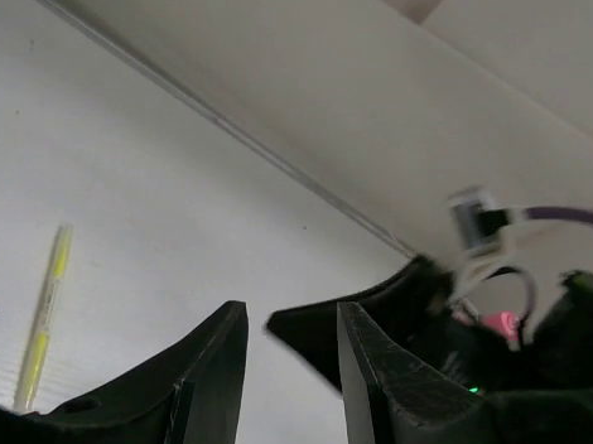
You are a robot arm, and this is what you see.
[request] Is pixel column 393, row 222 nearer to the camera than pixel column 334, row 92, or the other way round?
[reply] pixel column 334, row 92
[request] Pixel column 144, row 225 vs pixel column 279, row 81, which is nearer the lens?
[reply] pixel column 144, row 225
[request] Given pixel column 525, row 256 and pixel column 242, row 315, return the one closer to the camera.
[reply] pixel column 242, row 315
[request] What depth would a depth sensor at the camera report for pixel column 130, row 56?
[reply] about 59.3 cm
